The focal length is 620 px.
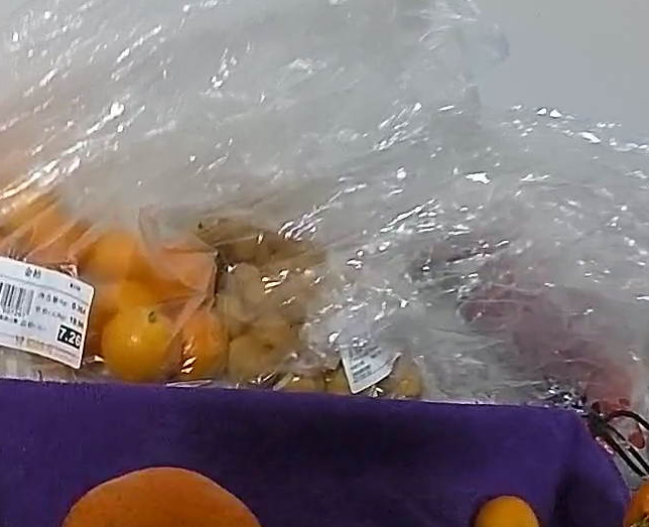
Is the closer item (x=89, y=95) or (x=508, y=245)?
(x=89, y=95)

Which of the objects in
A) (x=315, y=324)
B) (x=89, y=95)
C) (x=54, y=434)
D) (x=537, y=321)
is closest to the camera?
(x=54, y=434)

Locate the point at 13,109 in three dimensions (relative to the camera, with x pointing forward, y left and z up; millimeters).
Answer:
(213, 113, 65)

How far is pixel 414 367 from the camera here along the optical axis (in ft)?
0.970

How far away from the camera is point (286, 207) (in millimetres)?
292

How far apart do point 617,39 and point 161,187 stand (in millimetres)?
329

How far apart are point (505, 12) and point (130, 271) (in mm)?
267

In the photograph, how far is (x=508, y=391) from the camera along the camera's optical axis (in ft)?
1.081

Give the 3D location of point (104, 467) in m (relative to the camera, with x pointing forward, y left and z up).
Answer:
(0.204, 0.078, -0.073)

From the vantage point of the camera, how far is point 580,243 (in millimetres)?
279

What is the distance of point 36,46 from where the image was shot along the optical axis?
0.202m

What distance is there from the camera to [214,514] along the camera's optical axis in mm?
99

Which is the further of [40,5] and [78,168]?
[78,168]

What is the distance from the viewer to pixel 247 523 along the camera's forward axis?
0.102 metres

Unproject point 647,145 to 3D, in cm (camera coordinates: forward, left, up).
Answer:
(24.6, -14.5, 5.9)

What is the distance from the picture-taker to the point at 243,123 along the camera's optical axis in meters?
0.269

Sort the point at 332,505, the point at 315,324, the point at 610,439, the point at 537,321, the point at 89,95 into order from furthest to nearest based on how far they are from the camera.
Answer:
the point at 610,439
the point at 537,321
the point at 315,324
the point at 332,505
the point at 89,95

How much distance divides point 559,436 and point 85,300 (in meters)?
0.255

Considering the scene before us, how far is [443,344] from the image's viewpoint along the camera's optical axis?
0.296 meters

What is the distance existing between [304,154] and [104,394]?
14.1 centimetres

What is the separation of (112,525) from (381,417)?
0.186 meters

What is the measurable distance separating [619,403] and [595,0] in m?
0.263

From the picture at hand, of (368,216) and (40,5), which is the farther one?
(368,216)
